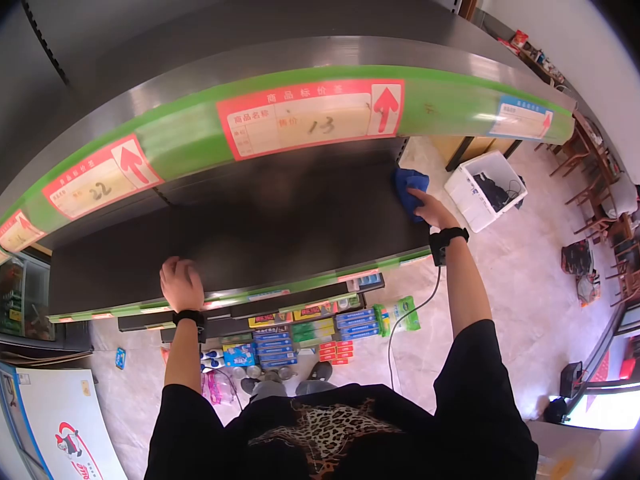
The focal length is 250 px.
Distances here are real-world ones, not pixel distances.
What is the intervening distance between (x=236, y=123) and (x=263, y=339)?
1308 mm

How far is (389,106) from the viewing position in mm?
108

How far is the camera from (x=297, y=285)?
0.490 metres

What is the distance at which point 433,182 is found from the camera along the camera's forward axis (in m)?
1.769

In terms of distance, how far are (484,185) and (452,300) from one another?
1828 mm

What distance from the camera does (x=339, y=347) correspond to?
1.234 metres

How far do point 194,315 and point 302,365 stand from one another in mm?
951

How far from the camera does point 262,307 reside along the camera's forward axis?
2.820 feet

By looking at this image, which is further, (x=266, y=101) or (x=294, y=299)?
(x=294, y=299)

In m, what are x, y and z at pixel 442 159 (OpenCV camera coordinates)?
(0.994, -0.650, 1.733)

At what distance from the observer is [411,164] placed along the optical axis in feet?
5.547

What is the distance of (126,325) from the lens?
770 millimetres

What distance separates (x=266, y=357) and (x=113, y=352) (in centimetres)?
123.3

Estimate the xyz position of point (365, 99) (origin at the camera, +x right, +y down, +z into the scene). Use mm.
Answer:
(23, -68, 104)

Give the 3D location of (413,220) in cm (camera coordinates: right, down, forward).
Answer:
(21.5, -4.6, 53.8)

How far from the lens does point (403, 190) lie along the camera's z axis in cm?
54.4

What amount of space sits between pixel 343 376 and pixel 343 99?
1.361 meters

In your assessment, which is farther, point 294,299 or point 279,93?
point 294,299

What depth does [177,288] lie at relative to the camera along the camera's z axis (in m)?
0.420

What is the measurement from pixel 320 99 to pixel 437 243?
16.79 inches
